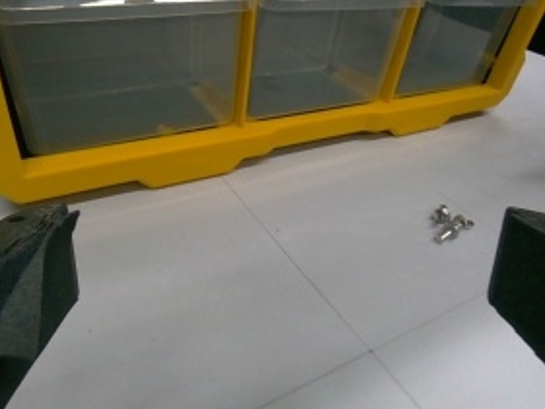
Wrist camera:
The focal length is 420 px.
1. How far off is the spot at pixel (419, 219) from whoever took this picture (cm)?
24.9
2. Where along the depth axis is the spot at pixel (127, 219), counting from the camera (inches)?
8.3
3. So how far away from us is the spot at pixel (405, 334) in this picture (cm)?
18.3
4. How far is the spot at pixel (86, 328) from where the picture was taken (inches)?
6.3
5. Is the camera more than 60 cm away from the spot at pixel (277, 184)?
no
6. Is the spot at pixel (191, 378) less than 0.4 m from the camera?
yes
